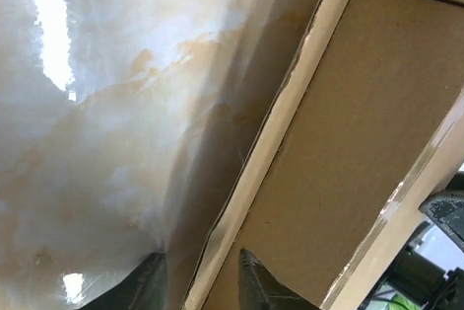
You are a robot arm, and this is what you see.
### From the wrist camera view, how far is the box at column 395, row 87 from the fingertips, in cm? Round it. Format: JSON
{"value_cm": 9}

